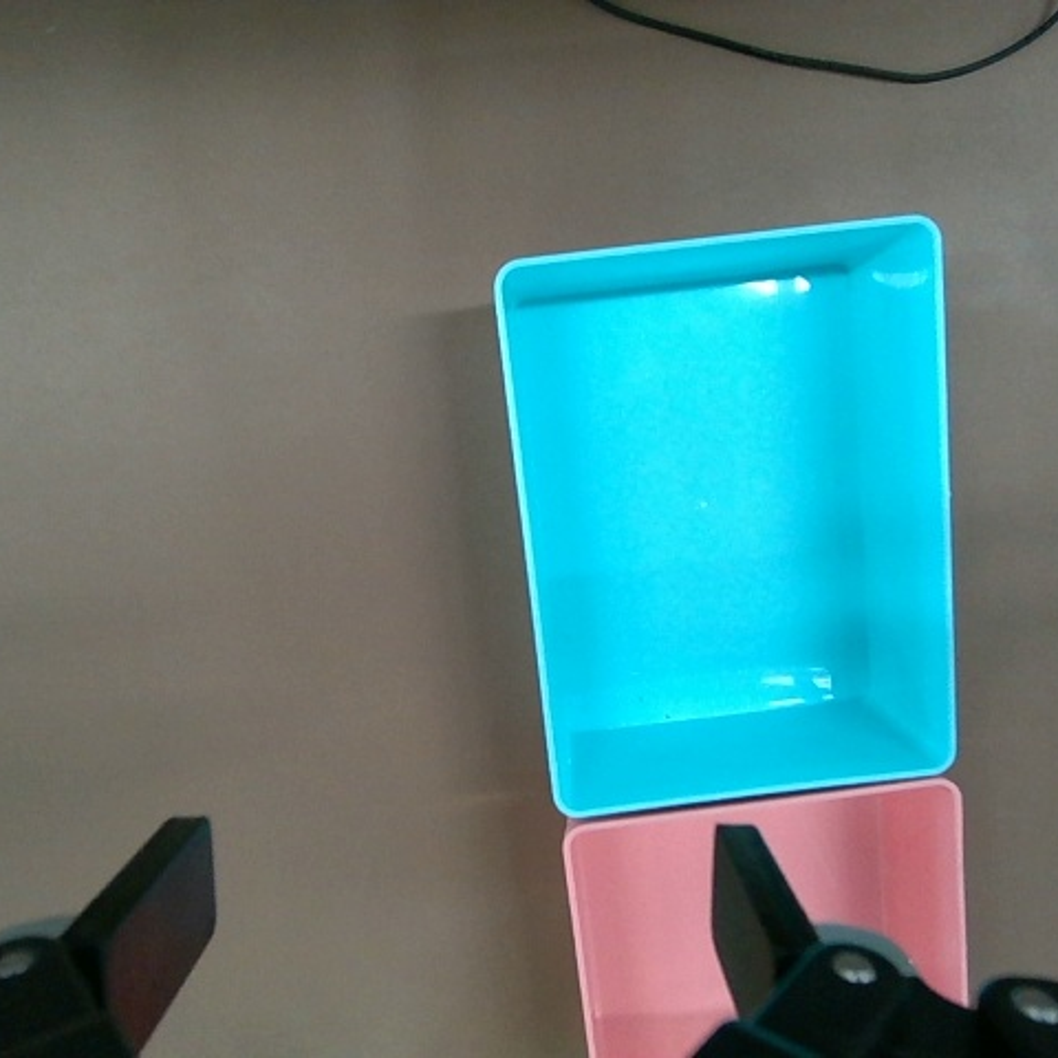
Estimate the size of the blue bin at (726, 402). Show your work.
Physical span ≈ 31.8 cm
Edge pixels: (714, 239), (778, 793)
Span in pixels = √((778 − 714)² + (793 − 239)²) = 558 px
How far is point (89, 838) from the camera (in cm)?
60.1
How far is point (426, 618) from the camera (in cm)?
58.1
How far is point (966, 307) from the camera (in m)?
0.56
